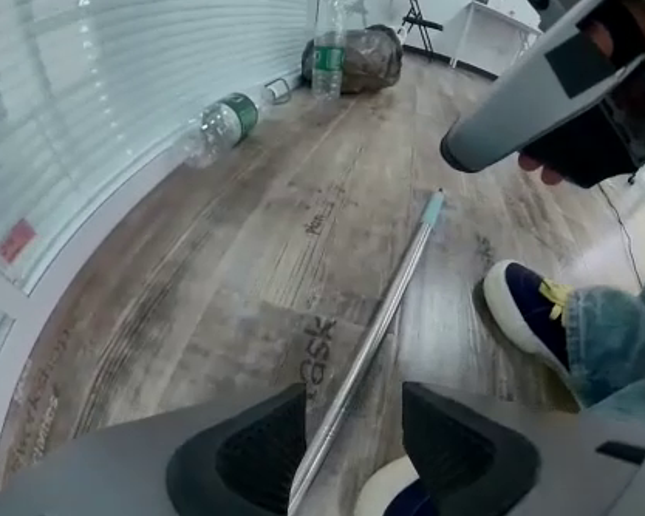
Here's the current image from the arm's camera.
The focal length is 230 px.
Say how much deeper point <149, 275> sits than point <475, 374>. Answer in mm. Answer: About 62 millimetres.
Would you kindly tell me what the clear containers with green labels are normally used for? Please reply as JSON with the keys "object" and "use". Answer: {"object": "plastic bottle", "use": "holding drinks such as water"}
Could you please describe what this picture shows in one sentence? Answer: A gripper's dark jaws are seen over a wood-look floor with a long metal pole lying on it, while plastic bottles, a dark bag, a person's shoes and another handheld device are visible around it.
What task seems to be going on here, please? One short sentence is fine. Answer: Someone appears to be using handheld grippers to pick up or move a long metal pole on the floor.
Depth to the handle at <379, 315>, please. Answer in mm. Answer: About 227 millimetres.
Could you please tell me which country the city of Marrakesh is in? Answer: Morocco
